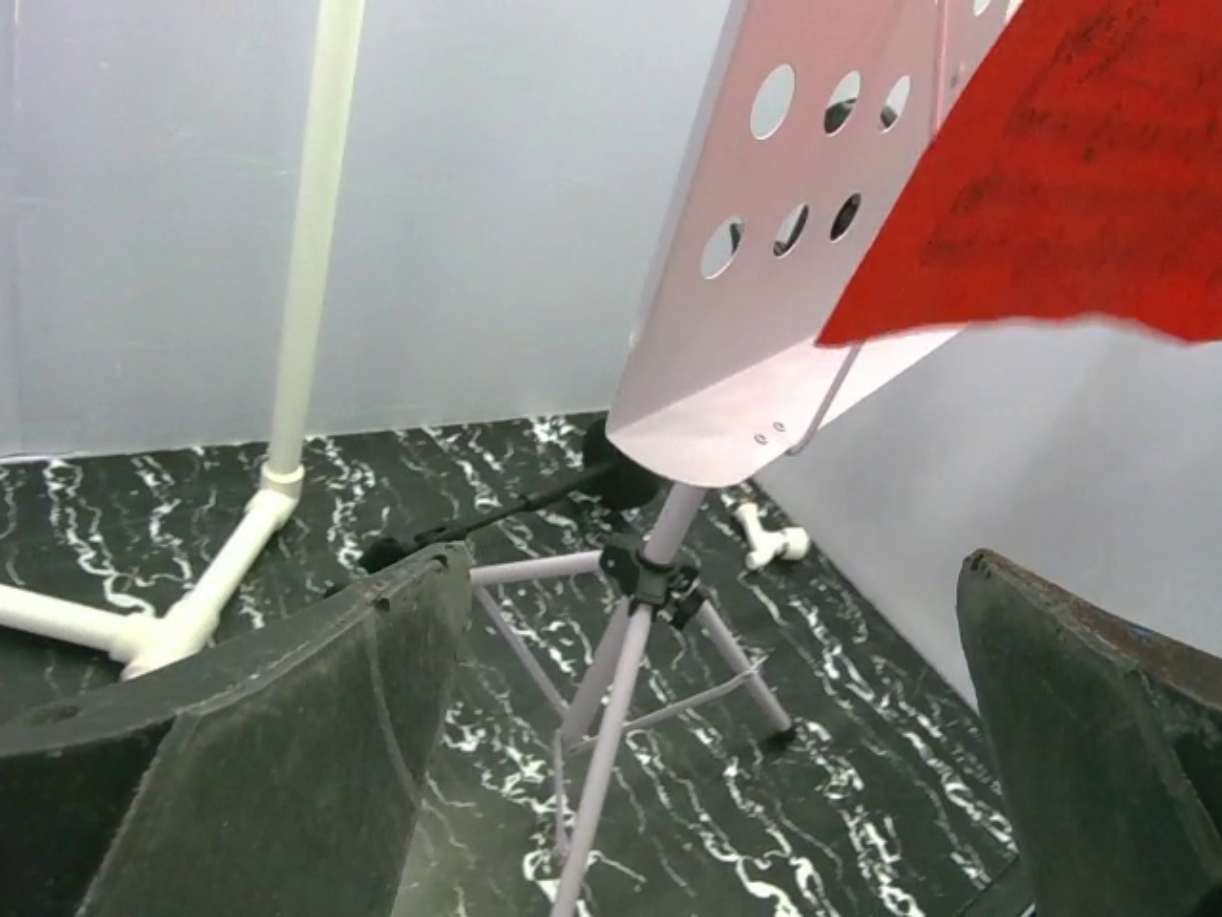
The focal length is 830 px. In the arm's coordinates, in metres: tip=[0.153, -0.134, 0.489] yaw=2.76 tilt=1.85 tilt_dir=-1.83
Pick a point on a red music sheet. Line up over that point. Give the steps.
Red music sheet: at (1207, 163)
Spot straight below the gripper: below the picture
Error right in the picture ≈ 0.113 m
Error up in the picture ≈ 0.128 m
Picture right, in the arm's axes = (cos(yaw), sin(yaw)) = (cos(2.76), sin(2.76)) = (-0.928, 0.372)
Picture up, in the arm's axes = (-sin(yaw), cos(yaw)) = (-0.372, -0.928)
Move = error right × picture right + error up × picture up = 0.113 × (-0.928, 0.372) + 0.128 × (-0.372, -0.928) = (-0.152, -0.077) m
New position = tip + move = (0.153, -0.134) + (-0.152, -0.077) = (0.001, -0.211) m
Length of the move = √((-0.152)² + (-0.077)²) = 0.170 m
Lined up already (within 0.02 m)? 0.170 ≥ 0.02, so no
